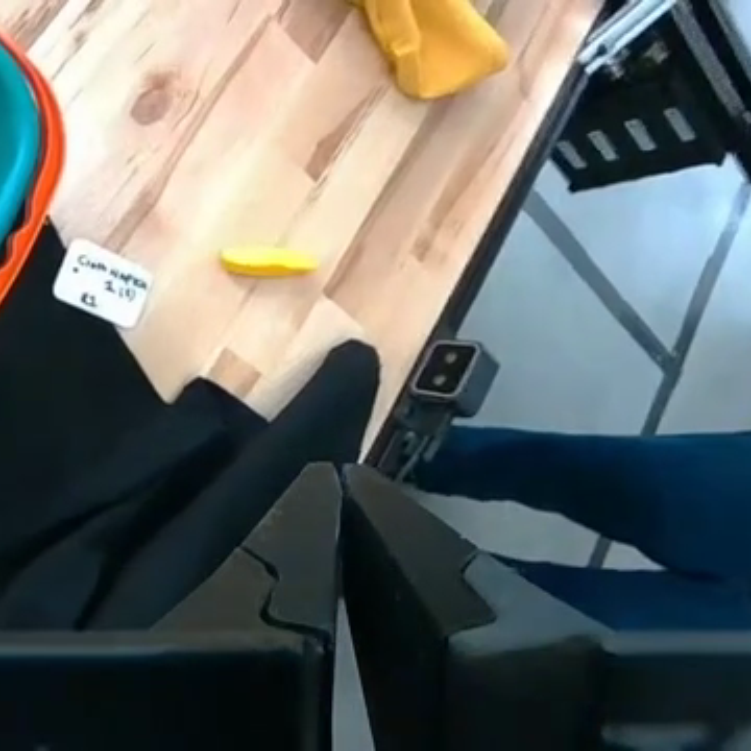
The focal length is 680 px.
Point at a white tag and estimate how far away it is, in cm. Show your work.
Position in the image: (101, 284)
Endpoints: (63, 265), (145, 301)
Span in the image = √((145 - 63)² + (301 - 265)²) = 90 px
True span ≈ 4.9 cm
Depth = focal length × true span / span in the image = 680 × 4.9 / 90 = 37.0 cm
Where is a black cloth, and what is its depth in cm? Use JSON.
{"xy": [44, 503], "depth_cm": 35.2}
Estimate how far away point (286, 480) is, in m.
0.42
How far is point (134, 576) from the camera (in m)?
0.37
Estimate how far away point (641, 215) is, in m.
2.12
